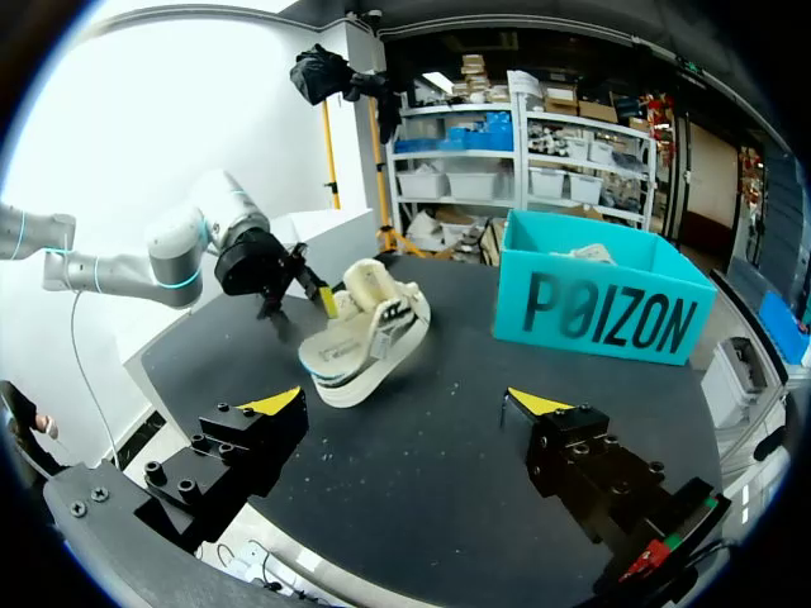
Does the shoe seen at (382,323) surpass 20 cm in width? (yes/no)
No
